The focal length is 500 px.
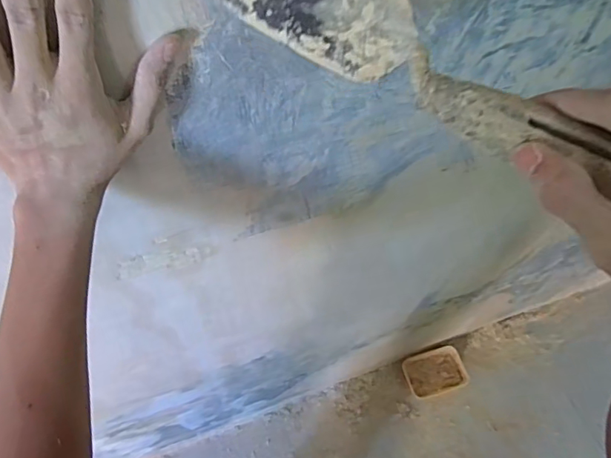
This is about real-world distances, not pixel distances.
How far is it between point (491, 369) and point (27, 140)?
150.3 centimetres

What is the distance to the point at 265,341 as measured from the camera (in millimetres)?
898

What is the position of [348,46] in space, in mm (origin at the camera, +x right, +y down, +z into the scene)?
(24, -102, 280)

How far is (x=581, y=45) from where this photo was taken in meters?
0.474

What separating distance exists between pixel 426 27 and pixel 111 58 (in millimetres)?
228

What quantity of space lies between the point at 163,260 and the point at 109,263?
54 millimetres

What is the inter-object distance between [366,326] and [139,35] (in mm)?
860

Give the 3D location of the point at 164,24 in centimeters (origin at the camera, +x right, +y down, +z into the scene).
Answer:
(-8.4, -12.1, 29.1)

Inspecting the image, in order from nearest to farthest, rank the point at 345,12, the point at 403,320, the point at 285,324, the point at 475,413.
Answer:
the point at 345,12 < the point at 285,324 < the point at 403,320 < the point at 475,413

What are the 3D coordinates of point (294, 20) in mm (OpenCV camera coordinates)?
(-7, -117, 278)

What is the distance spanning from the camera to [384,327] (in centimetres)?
111.1

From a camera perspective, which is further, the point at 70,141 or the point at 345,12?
the point at 70,141

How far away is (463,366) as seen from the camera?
1.484 m

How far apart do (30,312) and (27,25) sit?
17.3cm

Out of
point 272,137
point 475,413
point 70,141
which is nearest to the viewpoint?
point 70,141

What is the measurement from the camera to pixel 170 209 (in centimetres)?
44.8

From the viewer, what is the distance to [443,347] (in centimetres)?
149.6

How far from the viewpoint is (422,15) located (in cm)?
36.5

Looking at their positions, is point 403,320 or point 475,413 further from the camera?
point 475,413

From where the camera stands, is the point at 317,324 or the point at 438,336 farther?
the point at 438,336

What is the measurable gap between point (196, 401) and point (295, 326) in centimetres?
32.1

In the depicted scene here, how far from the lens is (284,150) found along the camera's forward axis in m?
0.438

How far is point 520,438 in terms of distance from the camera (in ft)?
4.769
